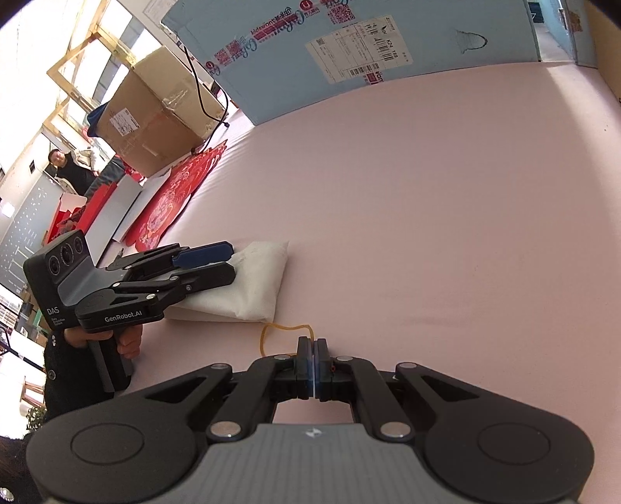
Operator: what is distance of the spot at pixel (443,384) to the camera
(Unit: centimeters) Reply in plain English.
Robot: Looking through the camera, the spot at pixel (443,384) is about 7.5 centimeters away.
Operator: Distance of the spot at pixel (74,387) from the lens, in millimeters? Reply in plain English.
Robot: The spot at pixel (74,387) sits 219 millimeters from the camera.
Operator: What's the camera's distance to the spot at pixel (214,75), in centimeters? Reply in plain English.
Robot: The spot at pixel (214,75) lies at roughly 38.1 centimeters from the camera.
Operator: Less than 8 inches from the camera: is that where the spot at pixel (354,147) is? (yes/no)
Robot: No.
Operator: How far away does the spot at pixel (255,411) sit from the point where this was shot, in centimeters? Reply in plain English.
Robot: The depth of the spot at pixel (255,411) is 6.5 centimeters.
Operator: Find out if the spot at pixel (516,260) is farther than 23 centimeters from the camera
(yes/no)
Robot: No.
